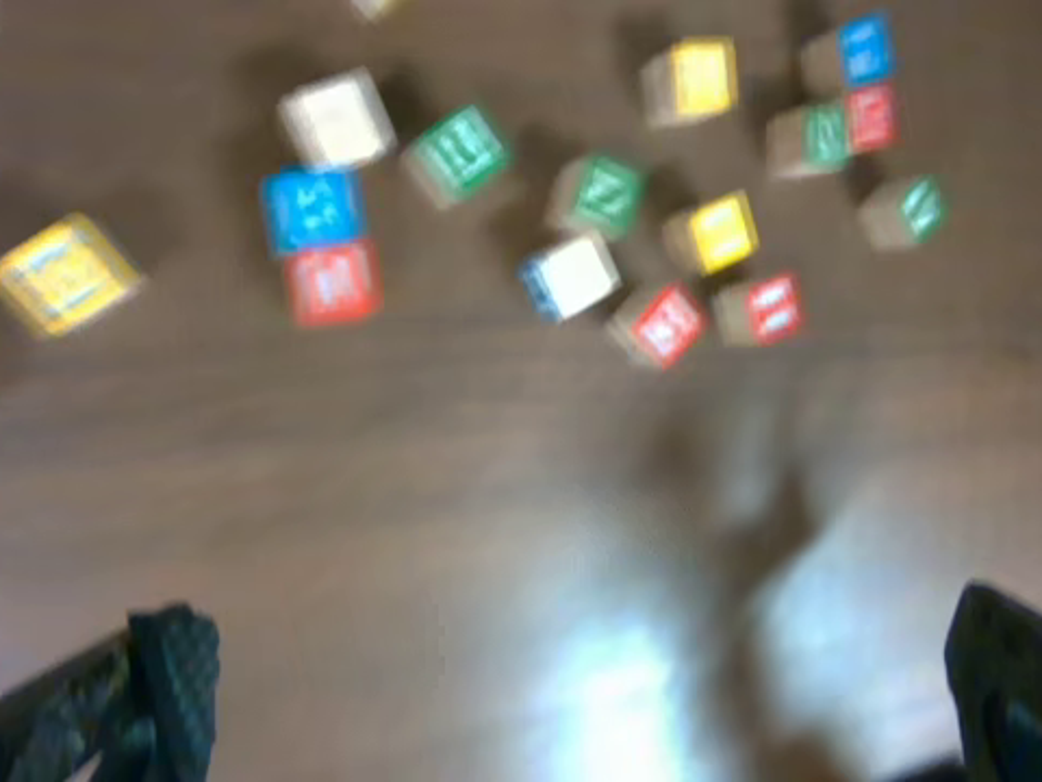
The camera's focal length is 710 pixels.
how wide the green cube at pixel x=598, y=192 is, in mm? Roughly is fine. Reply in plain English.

It's about 40 mm across.

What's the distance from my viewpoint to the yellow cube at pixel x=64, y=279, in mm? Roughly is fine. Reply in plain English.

I'd estimate 260 mm.

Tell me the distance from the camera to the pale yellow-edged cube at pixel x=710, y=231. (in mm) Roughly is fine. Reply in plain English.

Approximately 363 mm.

